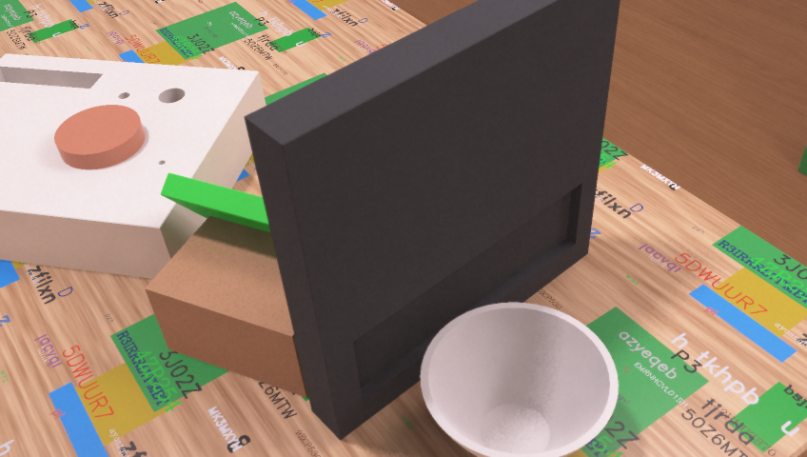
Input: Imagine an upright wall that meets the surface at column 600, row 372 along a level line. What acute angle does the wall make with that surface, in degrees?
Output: about 22 degrees
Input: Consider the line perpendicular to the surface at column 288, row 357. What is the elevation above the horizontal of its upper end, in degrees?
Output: about 0 degrees
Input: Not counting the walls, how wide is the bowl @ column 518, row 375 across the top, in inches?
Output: about 3 in
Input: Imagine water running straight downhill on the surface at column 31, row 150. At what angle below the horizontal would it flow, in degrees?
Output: about 0 degrees
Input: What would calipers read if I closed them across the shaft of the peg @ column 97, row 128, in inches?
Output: about 2 in
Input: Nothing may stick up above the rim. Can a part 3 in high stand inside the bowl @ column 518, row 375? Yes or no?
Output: no
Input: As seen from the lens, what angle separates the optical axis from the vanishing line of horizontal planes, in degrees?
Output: about 43 degrees
